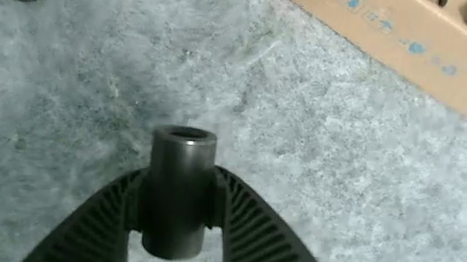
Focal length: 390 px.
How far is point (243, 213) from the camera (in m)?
0.10
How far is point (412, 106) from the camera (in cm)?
23.7
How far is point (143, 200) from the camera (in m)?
0.12
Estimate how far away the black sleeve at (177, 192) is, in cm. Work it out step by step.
Physical span ≈ 2.2 cm
Endpoints: (140, 190), (214, 195)
Apparent span = sqrt((214 - 140)^2 + (195 - 190)^2) = 74 px
Distance = focal length * physical span / apparent span = 390 * 2.2 / 74 = 11.6 cm
